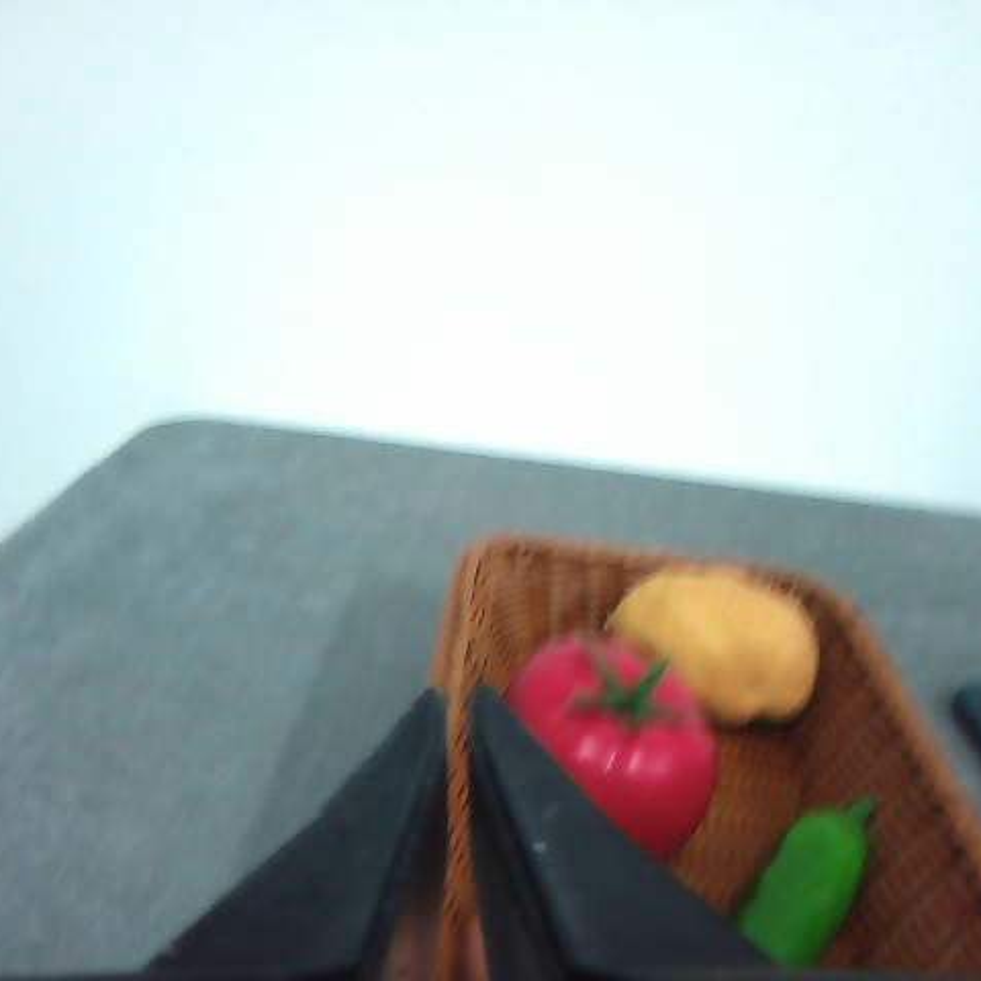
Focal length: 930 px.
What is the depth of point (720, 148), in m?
0.665
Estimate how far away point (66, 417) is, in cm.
77.5
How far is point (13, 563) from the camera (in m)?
0.533
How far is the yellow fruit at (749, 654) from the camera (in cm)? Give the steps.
Actual size ≈ 9.0 cm
Edges: (652, 573), (807, 702)
Apparent size = sqrt((807 - 652)^2 + (702 - 573)^2) = 202 px
Depth = focal length * actual size / apparent size = 930 * 9.0 / 202 = 41.4 cm
